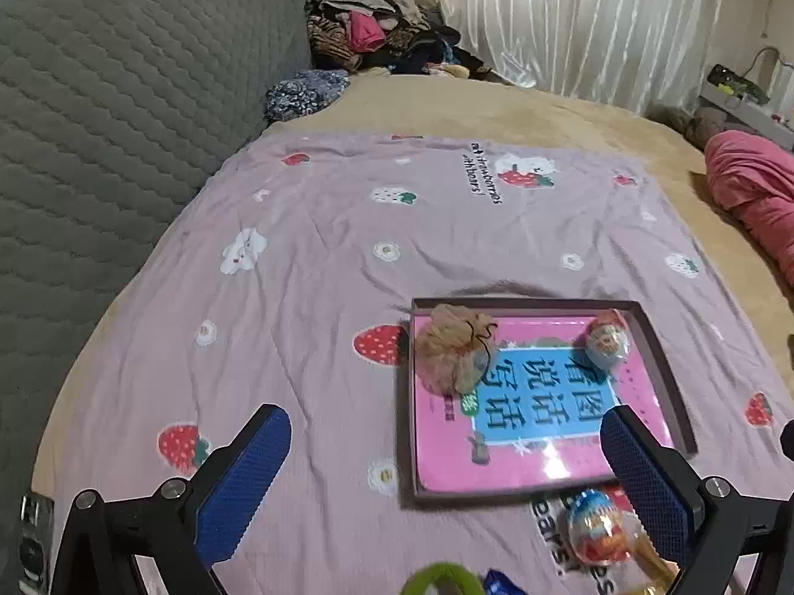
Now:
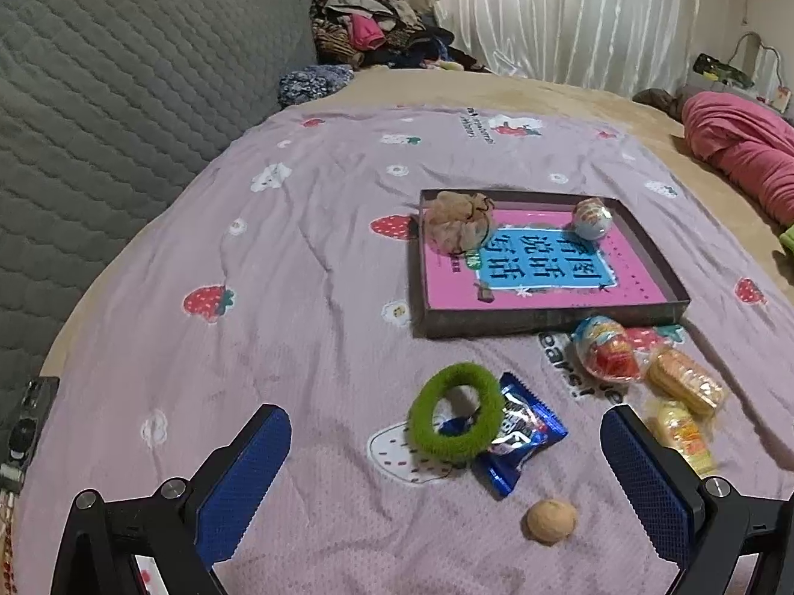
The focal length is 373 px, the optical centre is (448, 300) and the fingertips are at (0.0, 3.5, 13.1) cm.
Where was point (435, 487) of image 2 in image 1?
out of view
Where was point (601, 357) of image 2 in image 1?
[593, 549]
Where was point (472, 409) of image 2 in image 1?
out of view
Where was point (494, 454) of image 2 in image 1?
out of view
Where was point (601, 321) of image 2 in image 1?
[598, 510]
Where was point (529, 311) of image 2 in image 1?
[525, 492]
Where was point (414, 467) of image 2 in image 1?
out of view
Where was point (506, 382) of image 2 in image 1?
[492, 580]
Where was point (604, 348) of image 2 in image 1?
[596, 542]
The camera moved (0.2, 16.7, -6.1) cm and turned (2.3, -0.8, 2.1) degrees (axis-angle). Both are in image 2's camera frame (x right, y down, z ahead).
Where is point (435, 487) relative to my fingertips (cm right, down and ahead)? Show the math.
Same point in image 1: out of view, so can't triangulate
Depth ≈ 23.7 cm
Right of the camera ≈ -0.9 cm
Down from the camera ≈ 13.0 cm
Offset = (right, down, depth) - fingertips = (-0.9, 13.0, 23.7) - (0.0, 3.5, 13.1) = (-0.9, 9.5, 10.6) cm
Between the fingers? no
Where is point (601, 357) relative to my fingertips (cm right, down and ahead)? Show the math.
Same point in image 1: (593, 549)
Lens distortion: too large to triangulate
Depth ≈ 29.7 cm
Right of the camera ≈ 13.1 cm
Down from the camera ≈ 4.9 cm
Offset = (right, down, depth) - fingertips = (13.1, 4.9, 29.7) - (0.0, 3.5, 13.1) = (13.1, 1.4, 16.6) cm
Between the fingers? no
